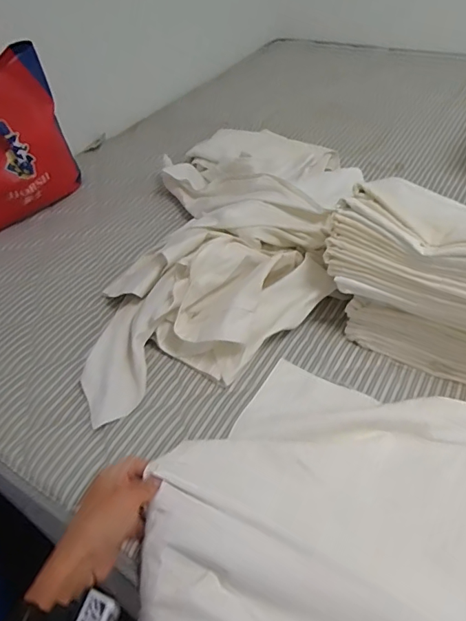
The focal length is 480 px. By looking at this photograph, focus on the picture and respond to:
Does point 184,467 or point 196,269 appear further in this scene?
point 196,269

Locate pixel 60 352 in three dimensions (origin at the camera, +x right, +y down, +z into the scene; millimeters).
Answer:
(-259, 60, 728)

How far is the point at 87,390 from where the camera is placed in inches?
26.20

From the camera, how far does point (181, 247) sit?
2.368ft

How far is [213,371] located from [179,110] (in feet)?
3.167

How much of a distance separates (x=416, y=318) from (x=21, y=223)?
771mm

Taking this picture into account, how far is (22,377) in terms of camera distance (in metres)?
0.701

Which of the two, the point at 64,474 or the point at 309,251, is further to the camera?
the point at 309,251

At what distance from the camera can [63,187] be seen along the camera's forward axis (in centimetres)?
101.5

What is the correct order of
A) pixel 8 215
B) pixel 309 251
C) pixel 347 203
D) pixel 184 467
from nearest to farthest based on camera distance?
pixel 184 467
pixel 347 203
pixel 309 251
pixel 8 215

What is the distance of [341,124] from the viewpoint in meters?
1.245

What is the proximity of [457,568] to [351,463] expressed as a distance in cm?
13.5

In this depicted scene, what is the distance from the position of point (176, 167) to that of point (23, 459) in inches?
24.10

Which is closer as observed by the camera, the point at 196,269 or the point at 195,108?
the point at 196,269

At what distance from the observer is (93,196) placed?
1043mm

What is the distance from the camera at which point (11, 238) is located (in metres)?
0.942

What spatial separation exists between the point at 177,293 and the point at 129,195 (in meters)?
0.432

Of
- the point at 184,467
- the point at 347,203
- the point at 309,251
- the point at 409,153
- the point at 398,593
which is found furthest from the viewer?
the point at 409,153

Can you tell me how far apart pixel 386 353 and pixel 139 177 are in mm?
684

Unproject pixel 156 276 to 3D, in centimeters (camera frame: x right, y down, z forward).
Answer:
(-11.5, -5.4, 72.3)

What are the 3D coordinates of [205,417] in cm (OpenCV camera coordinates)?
(-3.7, 13.6, 64.8)

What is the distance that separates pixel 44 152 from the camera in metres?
0.927

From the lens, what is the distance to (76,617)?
0.429 m
